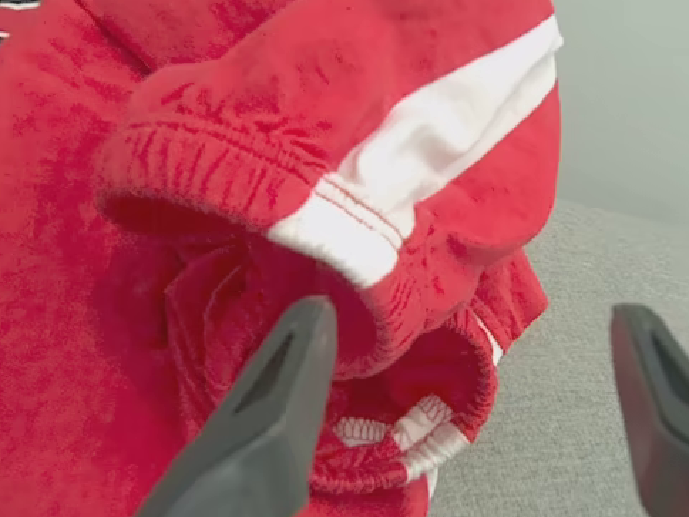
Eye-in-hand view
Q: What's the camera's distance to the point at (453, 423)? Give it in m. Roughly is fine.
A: It's about 0.19 metres away.
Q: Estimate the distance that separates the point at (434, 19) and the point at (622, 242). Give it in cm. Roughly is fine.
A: About 30 centimetres apart.
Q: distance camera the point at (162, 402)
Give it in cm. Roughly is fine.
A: Roughly 18 centimetres from the viewpoint.
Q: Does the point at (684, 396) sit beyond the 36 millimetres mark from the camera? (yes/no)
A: yes
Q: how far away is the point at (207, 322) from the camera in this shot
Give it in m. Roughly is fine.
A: 0.18 metres from the camera.
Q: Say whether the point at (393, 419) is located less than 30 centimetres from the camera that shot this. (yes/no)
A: yes
